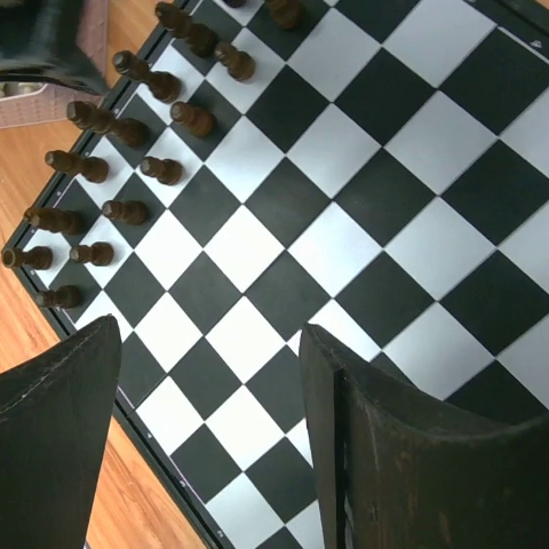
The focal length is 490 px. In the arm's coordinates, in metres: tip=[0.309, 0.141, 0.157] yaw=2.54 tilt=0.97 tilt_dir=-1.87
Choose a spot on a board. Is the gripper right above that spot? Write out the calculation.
Board: at (443, 199)
Where the gripper would land: (311, 310)
Error right in the picture ≈ 0.065 m
Error up in the picture ≈ 0.053 m
Picture right, in the arm's axes = (cos(yaw), sin(yaw)) = (cos(2.54), sin(2.54)) = (-0.824, 0.566)
Picture up, in the arm's axes = (-sin(yaw), cos(yaw)) = (-0.566, -0.824)
Move = error right × picture right + error up × picture up = 0.065 × (-0.824, 0.566) + 0.053 × (-0.566, -0.824) = (-0.084, -0.007) m
Target = tip + move = (0.309, 0.141) + (-0.084, -0.007) = (0.225, 0.134) m
Length of the move = √((-0.084)² + (-0.007)²) = 0.084 m
Lined up (within 0.02 m)? 0.084 ≥ 0.02, so no
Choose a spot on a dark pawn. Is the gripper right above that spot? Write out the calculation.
Dark pawn: at (159, 168)
Where the gripper would land: (311, 310)
Error right in the picture ≈ -0.082 m
Error up in the picture ≈ 0.081 m
Picture right, in the arm's axes = (cos(yaw), sin(yaw)) = (cos(2.54), sin(2.54)) = (-0.824, 0.566)
Picture up, in the arm's axes = (-sin(yaw), cos(yaw)) = (-0.566, -0.824)
Move = error right × picture right + error up × picture up = -0.082 × (-0.824, 0.566) + 0.081 × (-0.566, -0.824) = (0.022, -0.113) m
Target = tip + move = (0.309, 0.141) + (0.022, -0.113) = (0.331, 0.028) m
Length of the move = √(0.022² + (-0.113)²) = 0.115 m
Lined up (within 0.02 m)? 0.115 ≥ 0.02, so no
